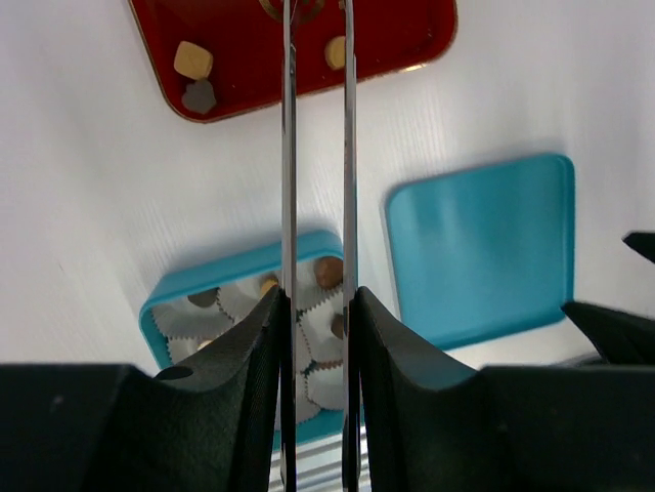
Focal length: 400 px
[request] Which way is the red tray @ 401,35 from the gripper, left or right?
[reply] Right
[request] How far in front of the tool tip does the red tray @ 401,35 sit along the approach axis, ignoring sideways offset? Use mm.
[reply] 267 millimeters
